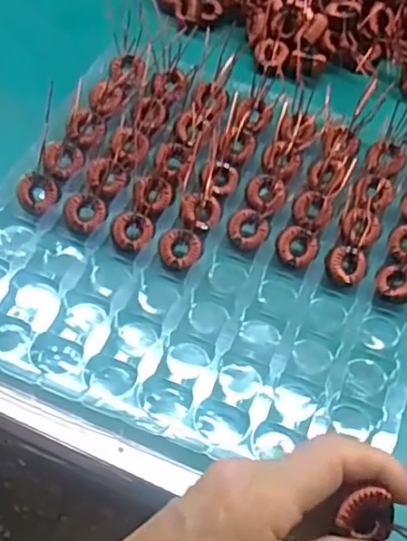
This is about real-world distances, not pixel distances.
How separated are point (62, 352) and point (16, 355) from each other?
2.7cm

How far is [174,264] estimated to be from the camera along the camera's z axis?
0.415 metres

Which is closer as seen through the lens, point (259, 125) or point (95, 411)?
point (95, 411)

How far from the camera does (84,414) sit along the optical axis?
345 millimetres

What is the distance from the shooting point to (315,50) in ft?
1.763

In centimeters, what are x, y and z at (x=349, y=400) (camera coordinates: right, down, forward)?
(8.6, 7.7, 37.3)

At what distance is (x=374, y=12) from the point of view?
537mm

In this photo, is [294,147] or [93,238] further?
[294,147]

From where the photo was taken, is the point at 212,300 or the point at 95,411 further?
the point at 212,300

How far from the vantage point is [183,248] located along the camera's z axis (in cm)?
42.0

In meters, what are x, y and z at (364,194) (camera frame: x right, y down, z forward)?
(0.110, -0.050, 0.450)

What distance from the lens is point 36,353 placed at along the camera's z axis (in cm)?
37.0

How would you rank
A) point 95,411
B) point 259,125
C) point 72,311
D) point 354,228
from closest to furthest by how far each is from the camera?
point 95,411 < point 72,311 < point 354,228 < point 259,125

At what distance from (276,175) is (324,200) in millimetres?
39

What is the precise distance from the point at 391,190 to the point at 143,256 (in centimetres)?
18.0

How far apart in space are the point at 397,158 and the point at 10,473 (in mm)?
842

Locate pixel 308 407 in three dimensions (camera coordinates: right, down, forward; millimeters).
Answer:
(61, 79, 363)

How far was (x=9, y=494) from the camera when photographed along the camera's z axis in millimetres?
1024

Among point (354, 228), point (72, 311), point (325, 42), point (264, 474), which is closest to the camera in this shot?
point (264, 474)

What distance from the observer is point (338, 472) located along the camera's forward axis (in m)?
0.230

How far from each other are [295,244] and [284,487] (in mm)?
229

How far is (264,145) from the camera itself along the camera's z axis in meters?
0.473

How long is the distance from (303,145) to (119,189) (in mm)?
137
